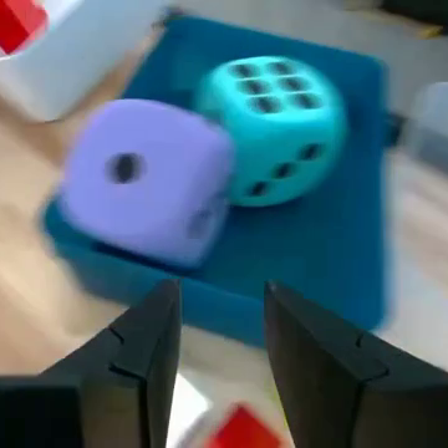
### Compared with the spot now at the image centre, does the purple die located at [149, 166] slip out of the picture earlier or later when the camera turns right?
earlier

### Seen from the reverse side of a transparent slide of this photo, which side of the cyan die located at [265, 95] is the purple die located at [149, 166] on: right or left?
right

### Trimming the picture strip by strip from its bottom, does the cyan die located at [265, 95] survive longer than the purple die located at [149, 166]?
yes

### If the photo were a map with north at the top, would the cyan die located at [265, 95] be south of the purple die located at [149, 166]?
no

